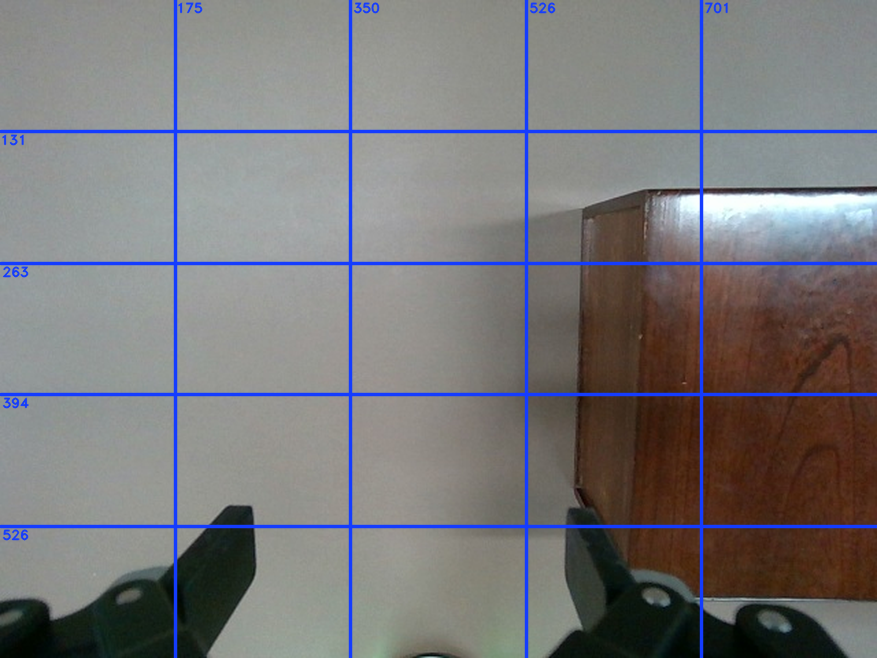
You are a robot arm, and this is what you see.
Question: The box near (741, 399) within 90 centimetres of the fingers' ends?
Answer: yep

